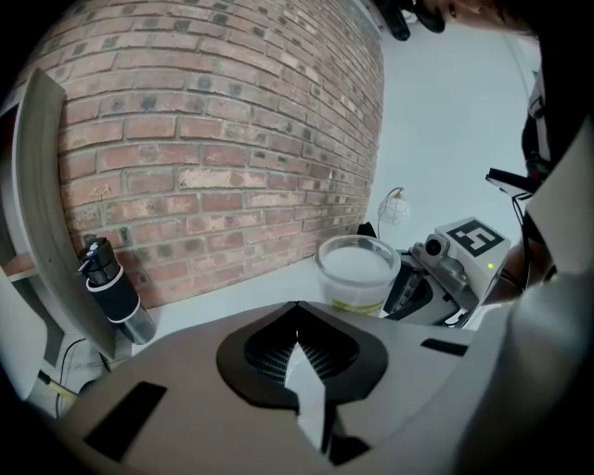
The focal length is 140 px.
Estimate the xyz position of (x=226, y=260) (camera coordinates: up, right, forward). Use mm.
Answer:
(-79, -218, 409)

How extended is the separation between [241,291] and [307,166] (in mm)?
500

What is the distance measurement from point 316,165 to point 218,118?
0.37 m

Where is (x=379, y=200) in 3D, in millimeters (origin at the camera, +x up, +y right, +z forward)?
(254, 609, 937)

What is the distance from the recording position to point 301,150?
1.455 feet

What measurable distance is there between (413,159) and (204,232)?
120.0cm

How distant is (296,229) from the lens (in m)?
0.57

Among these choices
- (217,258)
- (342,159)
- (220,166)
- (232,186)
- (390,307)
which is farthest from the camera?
(342,159)

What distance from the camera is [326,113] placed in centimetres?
44.4

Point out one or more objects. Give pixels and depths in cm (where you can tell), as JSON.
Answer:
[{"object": "brick wall", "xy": [223, 139], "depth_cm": 28.1}, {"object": "cup", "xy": [357, 274]}]

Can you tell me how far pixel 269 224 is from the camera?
1.550ft

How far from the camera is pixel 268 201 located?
0.44 metres

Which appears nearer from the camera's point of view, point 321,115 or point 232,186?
point 232,186

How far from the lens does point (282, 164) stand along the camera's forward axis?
0.42 meters

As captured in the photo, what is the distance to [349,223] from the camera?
0.88 metres

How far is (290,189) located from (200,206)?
0.29 metres

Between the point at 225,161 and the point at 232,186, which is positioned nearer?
the point at 225,161

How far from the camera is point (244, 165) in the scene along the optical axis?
13.51 inches
